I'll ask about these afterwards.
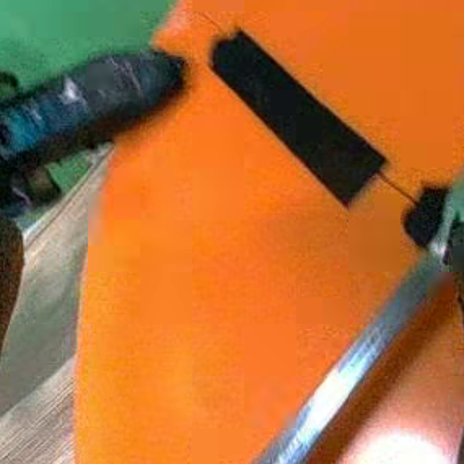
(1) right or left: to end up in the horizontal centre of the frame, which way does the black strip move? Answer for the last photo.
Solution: left
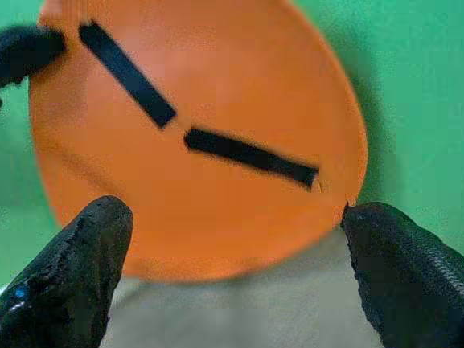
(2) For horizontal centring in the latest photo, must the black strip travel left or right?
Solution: right
